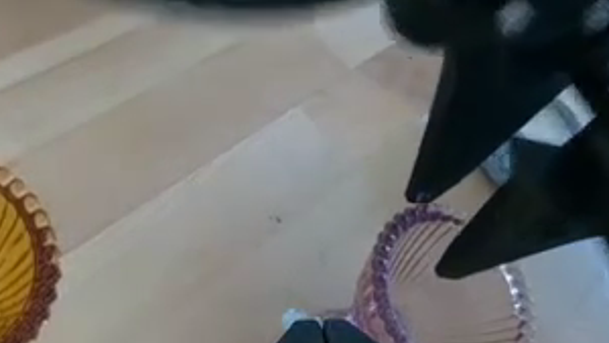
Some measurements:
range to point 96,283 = 27.0 centimetres
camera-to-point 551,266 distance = 39.2 centimetres
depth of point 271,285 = 30.6 centimetres
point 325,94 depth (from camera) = 38.0 centimetres
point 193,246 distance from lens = 29.8 centimetres
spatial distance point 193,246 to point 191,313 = 3.2 centimetres
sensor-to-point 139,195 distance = 29.9 centimetres
